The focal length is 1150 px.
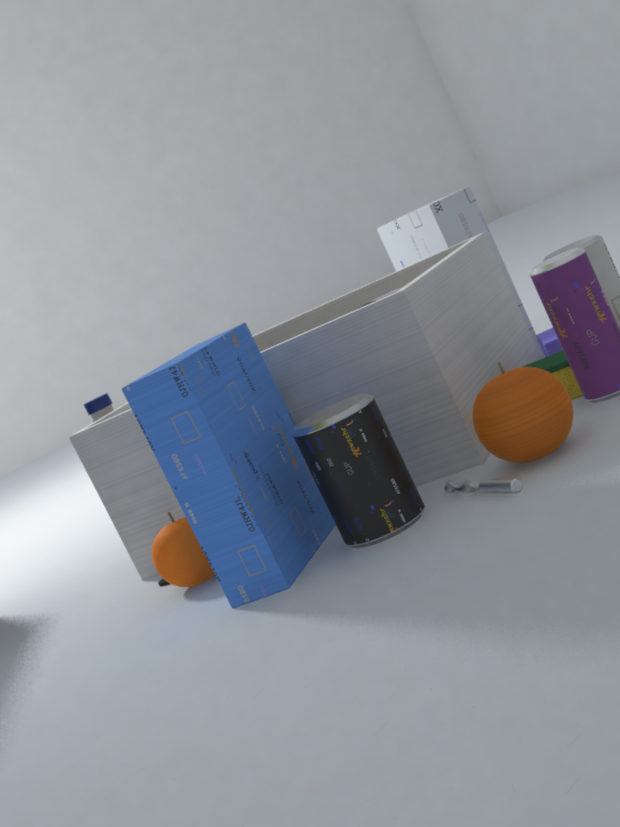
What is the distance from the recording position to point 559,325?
1036 mm

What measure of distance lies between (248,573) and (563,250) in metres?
0.50

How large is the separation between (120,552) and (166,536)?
383 mm

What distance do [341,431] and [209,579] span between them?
0.813ft

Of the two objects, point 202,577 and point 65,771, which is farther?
point 202,577

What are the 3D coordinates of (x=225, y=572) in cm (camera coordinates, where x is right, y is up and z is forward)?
(-6.9, -13.0, 94.1)

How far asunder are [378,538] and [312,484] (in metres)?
0.13

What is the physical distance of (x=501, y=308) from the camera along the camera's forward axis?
1.22m

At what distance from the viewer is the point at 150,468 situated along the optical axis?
3.806 feet

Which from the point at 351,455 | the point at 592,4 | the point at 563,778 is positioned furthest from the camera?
the point at 592,4

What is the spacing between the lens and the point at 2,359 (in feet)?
12.06

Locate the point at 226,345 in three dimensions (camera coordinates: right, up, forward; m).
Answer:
(-0.072, 0.059, 0.992)

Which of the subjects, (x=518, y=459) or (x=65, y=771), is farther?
(x=518, y=459)

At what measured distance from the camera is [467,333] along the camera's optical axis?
3.623 feet

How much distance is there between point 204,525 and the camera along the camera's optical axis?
36.79 inches

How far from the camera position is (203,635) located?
2.998 ft

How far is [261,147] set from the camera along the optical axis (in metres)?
4.18

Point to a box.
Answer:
(233, 463)
